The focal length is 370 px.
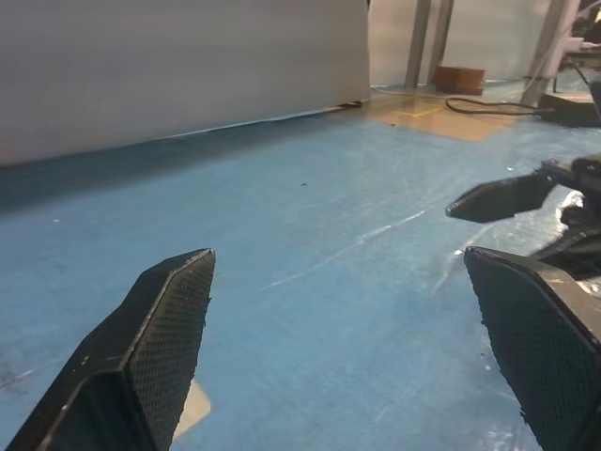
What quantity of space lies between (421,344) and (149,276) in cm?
17.6

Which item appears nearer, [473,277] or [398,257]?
[473,277]

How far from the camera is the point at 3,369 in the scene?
197 mm

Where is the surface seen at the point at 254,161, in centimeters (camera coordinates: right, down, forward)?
(-6.4, -9.0, 49.2)

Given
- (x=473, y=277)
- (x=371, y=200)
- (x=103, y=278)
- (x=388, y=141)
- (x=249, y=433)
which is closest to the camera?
(x=473, y=277)

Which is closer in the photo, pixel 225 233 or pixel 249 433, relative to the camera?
pixel 249 433

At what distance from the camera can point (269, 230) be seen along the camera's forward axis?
0.322 metres

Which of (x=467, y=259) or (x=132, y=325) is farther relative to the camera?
(x=467, y=259)

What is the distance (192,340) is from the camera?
86mm

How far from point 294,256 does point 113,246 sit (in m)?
0.155

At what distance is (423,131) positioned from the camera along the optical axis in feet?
2.132

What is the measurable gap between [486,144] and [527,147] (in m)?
0.061

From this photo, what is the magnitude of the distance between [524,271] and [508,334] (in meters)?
0.016

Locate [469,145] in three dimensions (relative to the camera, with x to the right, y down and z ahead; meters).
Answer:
(0.263, -0.133, 0.582)

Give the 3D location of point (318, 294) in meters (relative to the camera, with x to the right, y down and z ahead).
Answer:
(0.011, 0.043, 0.244)

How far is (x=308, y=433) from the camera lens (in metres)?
0.161

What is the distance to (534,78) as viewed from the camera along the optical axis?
0.779 m

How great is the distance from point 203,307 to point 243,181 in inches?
13.52

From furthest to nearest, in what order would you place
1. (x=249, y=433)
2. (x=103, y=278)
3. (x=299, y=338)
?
(x=103, y=278) → (x=299, y=338) → (x=249, y=433)

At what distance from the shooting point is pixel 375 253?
0.291m

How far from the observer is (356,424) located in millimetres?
168

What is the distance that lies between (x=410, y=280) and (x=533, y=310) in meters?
0.192

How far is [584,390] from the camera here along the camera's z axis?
62 mm
